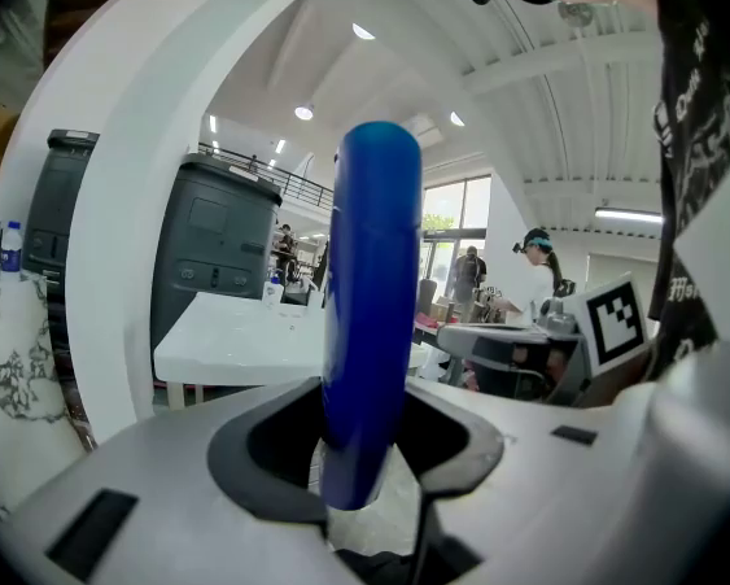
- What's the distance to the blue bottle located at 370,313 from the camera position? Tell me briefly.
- Roughly 6.4 cm.
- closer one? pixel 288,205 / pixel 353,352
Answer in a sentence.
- That's pixel 353,352.
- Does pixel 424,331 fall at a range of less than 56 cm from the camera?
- nope
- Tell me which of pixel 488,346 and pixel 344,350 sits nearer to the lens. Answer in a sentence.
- The closer one is pixel 344,350.
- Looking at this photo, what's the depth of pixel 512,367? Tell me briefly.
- Estimated at 14.0 cm.
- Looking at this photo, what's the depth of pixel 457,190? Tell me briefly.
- Depth: 531.6 cm.
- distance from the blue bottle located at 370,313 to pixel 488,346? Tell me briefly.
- About 14.7 cm apart.
